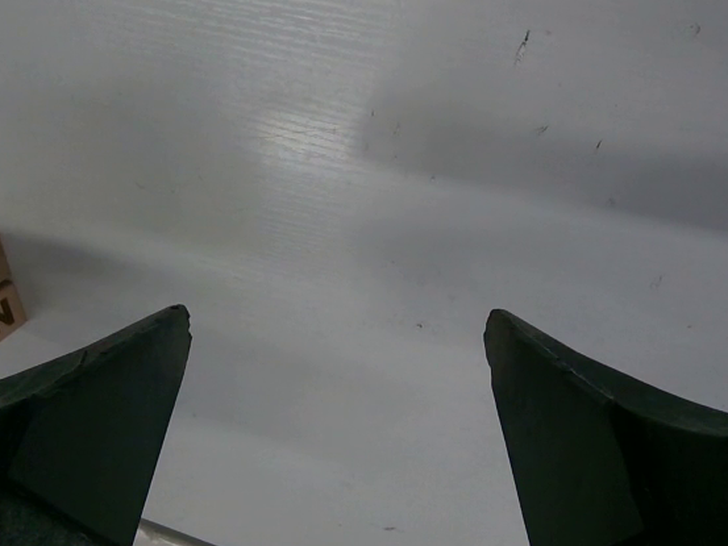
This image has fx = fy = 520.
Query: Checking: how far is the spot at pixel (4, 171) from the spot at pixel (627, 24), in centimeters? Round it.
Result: 28
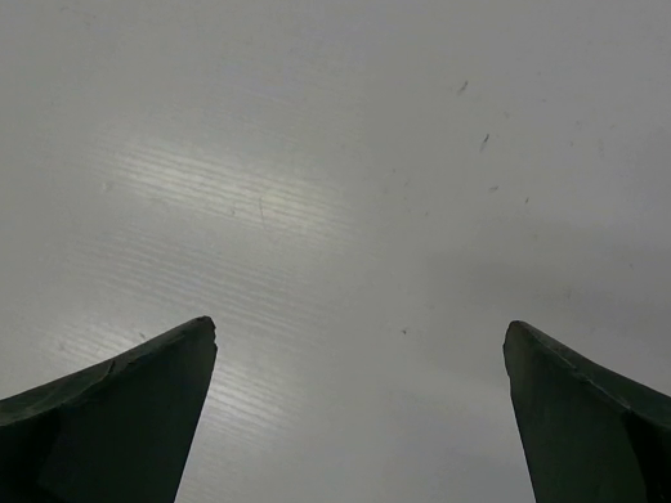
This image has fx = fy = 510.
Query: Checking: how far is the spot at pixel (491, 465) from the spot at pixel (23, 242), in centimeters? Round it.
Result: 33
